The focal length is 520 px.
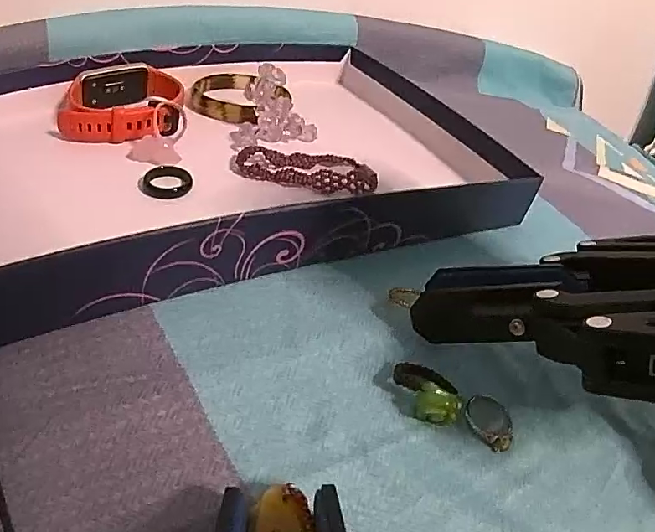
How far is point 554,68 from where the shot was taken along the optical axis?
58.3cm

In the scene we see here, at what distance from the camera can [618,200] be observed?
0.36m

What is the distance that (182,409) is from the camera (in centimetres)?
14.0

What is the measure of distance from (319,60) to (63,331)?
27.8cm

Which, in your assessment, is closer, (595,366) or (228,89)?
(595,366)

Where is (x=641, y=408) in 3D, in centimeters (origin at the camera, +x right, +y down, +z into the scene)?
(13.6, 5.3, 18.5)

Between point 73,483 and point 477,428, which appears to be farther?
point 477,428

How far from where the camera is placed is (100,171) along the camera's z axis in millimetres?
223

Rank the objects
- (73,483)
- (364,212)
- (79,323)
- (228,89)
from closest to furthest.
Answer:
1. (73,483)
2. (79,323)
3. (364,212)
4. (228,89)

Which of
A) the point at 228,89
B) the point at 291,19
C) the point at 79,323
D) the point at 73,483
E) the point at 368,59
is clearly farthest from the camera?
the point at 291,19

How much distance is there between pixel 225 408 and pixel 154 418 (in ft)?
0.07

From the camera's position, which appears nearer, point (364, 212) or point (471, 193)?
point (364, 212)

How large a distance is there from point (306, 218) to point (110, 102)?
17.1 centimetres

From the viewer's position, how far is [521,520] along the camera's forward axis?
0.440 feet

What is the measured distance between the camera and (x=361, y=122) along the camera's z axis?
325 millimetres

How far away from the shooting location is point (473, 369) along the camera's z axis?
180 mm

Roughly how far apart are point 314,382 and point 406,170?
0.17 m

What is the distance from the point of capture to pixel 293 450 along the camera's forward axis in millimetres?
138

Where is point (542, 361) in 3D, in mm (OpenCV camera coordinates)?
(87, 35, 192)

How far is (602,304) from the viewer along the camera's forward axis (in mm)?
130

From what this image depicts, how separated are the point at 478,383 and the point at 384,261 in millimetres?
66

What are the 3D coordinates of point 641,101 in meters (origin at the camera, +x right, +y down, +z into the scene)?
(0.569, -0.327, 0.784)
